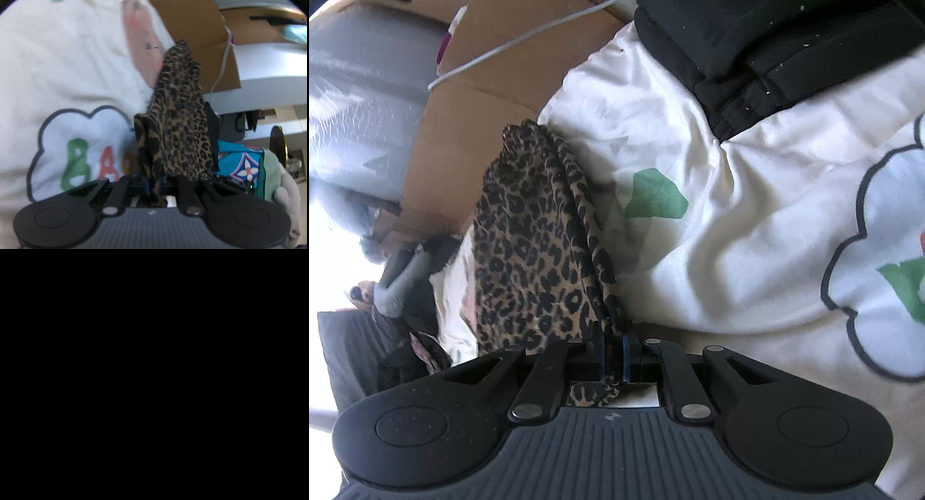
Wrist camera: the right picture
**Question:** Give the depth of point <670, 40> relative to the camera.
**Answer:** Roughly 7.1 in.

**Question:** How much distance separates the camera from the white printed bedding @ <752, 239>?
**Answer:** Close to 5.1 in.

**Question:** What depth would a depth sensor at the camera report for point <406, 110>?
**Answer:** Close to 17.2 in.

